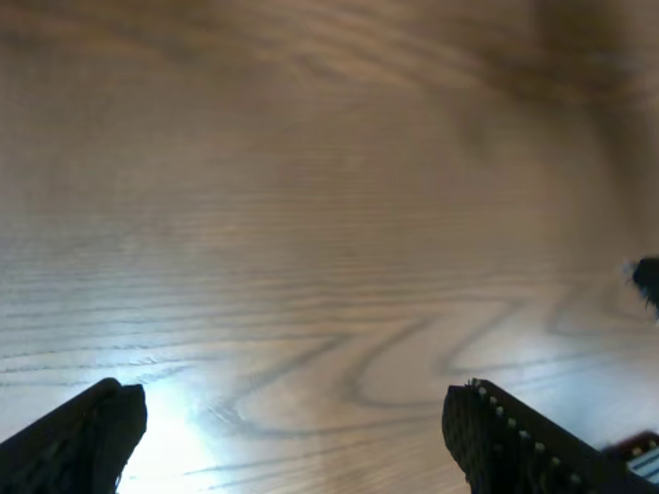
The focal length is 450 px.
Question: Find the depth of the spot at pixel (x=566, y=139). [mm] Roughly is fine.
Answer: 429 millimeters

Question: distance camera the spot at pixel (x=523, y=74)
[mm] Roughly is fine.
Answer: 389 millimeters

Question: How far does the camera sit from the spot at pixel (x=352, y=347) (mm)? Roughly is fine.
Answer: 333 millimeters

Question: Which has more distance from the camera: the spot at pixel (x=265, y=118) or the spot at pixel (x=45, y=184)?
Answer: the spot at pixel (x=265, y=118)

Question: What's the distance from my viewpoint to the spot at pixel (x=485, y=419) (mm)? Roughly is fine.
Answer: 87 millimeters

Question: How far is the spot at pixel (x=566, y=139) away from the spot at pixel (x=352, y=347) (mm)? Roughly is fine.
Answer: 285 millimeters

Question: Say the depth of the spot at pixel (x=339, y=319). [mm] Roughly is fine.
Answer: 324 millimeters

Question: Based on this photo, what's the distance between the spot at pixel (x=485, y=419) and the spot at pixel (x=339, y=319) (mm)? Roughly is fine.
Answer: 239 millimeters

